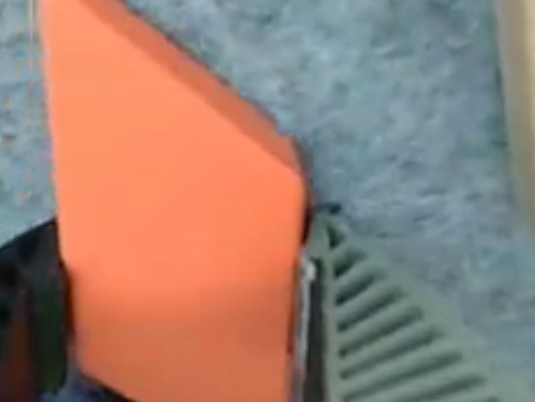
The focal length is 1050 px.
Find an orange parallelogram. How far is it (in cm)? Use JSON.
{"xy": [181, 197], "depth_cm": 10.5}
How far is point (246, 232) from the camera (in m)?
0.107
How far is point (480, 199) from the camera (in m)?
0.116
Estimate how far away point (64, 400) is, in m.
0.122
